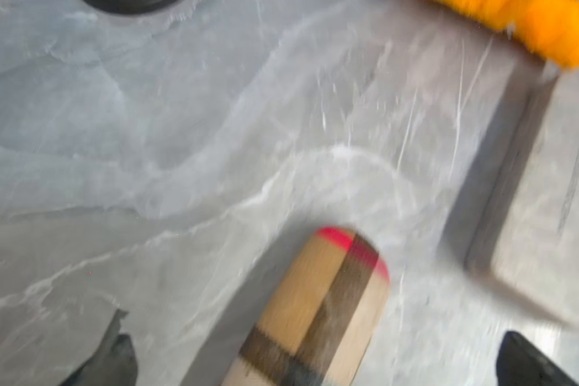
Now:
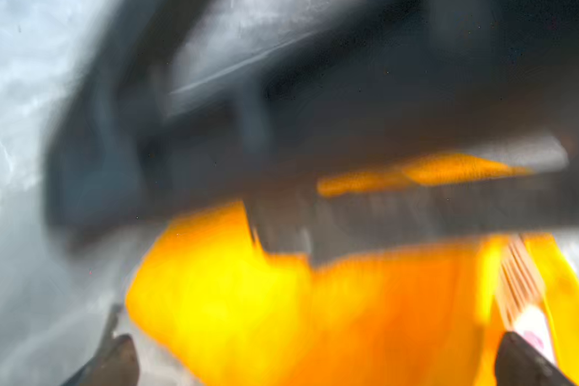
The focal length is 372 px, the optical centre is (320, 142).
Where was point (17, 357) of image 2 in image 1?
[300, 27]
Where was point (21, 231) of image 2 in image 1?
out of view
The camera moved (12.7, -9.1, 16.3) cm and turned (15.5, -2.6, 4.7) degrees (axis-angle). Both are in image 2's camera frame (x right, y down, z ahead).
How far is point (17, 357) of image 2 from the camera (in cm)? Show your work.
In image 1: (300, 27)
Lens distortion: small, but non-square pixels can throw off triangulation
Estimated depth ≈ 16.3 cm
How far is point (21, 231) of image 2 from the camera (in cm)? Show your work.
In image 1: out of view, so can't triangulate
Estimated depth ≈ 19.6 cm
